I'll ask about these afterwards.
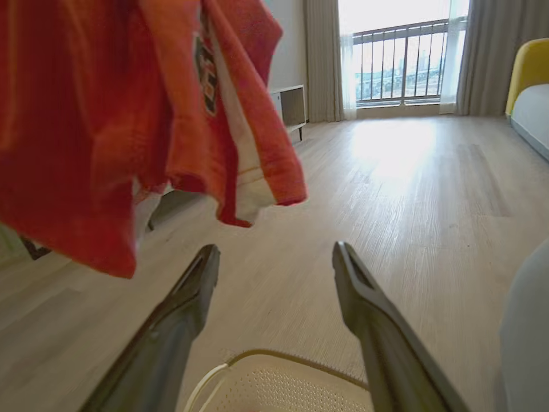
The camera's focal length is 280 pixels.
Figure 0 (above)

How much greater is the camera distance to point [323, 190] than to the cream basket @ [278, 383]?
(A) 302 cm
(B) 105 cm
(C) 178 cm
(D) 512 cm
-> B
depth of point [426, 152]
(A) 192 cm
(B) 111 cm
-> A
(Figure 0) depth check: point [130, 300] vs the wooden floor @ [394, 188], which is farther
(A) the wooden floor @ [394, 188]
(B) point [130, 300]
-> A
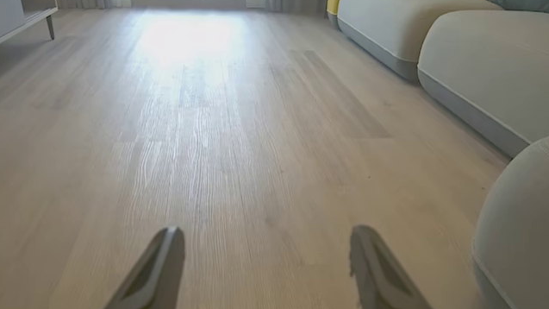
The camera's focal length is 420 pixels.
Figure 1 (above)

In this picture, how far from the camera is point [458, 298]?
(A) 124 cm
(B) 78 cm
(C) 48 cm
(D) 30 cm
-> B
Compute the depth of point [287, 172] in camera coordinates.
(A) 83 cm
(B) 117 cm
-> B
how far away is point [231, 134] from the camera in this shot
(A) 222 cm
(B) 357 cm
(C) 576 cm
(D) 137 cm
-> D
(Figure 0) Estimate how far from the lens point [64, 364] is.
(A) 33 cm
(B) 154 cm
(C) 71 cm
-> C
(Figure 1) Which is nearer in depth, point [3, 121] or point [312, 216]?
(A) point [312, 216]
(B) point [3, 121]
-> A
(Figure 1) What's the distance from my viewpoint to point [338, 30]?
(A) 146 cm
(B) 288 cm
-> B
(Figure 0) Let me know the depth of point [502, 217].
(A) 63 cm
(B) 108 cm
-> B
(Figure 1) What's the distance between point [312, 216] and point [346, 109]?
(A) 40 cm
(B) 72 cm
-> B
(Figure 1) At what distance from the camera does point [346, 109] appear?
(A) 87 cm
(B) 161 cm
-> B
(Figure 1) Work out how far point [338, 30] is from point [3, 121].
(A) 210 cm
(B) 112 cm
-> A
